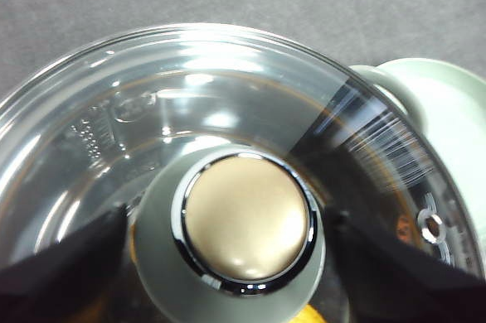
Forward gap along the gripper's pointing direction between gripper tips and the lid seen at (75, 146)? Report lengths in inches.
Estimated 3.2 inches.
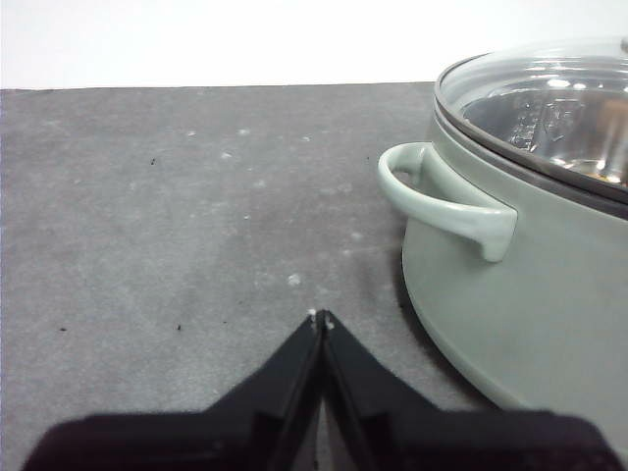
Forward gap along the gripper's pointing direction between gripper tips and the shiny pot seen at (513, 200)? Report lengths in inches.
Estimated 1.9 inches.
